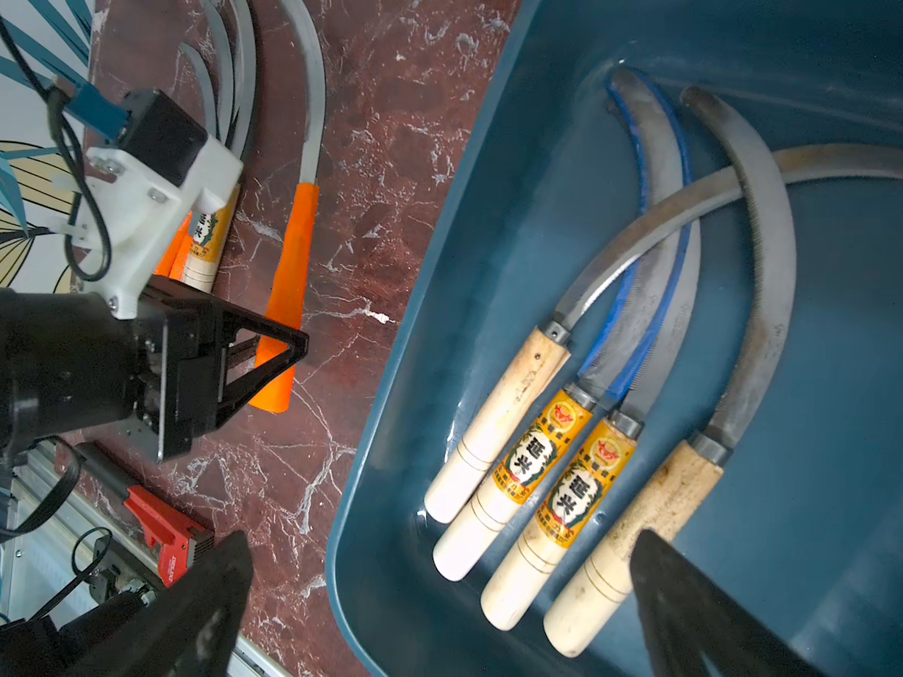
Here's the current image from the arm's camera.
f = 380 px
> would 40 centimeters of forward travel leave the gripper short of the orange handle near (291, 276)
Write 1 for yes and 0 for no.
0
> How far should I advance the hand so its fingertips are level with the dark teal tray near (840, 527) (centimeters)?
That'd be 5.9 centimeters.
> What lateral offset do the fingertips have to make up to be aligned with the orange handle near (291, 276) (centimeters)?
It's 9.9 centimeters to the left.
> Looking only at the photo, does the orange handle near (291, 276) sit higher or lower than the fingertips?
The orange handle near (291, 276) is higher in the photo.
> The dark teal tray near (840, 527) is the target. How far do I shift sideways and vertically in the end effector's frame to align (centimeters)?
You'd move 18.6 centimeters to the right and 6.6 centimeters down.
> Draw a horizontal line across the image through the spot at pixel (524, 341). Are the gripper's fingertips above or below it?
The gripper's fingertips appear below the spot at pixel (524, 341) in the image.
